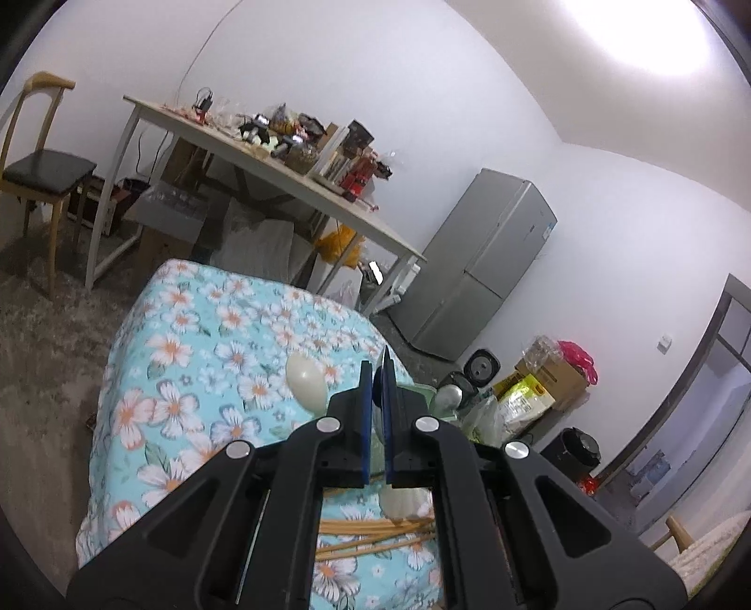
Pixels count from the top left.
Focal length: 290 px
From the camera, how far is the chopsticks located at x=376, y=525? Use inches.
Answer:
10.7 inches from the camera.
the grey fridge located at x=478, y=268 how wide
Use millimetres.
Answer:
Something like 863 millimetres.
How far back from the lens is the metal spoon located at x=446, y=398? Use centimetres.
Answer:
Close to 36.4 centimetres.
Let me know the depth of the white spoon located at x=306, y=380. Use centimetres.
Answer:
Around 24.6 centimetres.
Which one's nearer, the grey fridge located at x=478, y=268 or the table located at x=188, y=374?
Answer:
Closer: the table
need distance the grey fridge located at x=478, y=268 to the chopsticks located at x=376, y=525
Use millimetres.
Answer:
Estimated: 2048 millimetres.
